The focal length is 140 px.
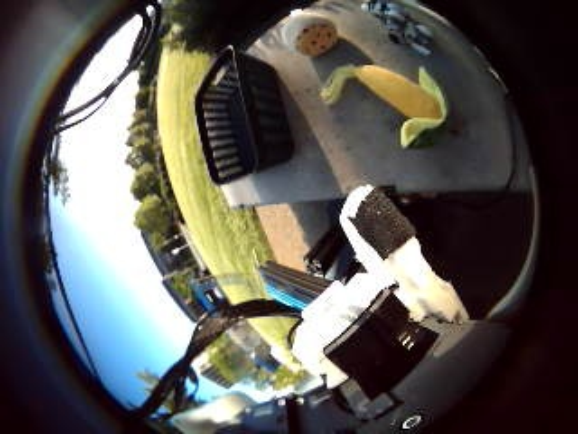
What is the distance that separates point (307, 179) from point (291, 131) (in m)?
0.14

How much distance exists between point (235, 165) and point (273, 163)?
26.7 cm

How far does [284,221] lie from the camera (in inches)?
53.86

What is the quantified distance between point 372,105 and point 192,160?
339.4cm

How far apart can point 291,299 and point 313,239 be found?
90.7 cm

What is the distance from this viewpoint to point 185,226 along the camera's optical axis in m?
4.91

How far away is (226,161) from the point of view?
47.8 cm

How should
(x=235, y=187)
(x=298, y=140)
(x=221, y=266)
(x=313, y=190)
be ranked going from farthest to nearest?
(x=221, y=266)
(x=235, y=187)
(x=313, y=190)
(x=298, y=140)

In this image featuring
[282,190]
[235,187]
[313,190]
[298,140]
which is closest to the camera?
[298,140]

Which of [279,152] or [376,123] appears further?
[279,152]

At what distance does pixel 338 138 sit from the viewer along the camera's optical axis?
10.90 inches

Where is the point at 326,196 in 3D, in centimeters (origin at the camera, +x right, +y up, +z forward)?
(10.5, 4.7, 36.8)

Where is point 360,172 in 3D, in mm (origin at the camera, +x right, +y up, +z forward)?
(165, 93, 283)

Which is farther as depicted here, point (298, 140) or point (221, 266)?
point (221, 266)

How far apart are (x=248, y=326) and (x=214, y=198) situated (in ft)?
15.40

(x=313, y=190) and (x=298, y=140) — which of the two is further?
(x=313, y=190)

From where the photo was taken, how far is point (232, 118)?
0.45 meters

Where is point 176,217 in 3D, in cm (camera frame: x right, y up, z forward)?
(-494.2, -20.0, 501.5)

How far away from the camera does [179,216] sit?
5029mm

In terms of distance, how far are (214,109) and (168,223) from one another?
6.78m

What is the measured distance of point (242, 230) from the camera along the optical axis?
2045mm

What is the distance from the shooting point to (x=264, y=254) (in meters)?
1.89

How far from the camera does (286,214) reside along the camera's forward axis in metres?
1.31
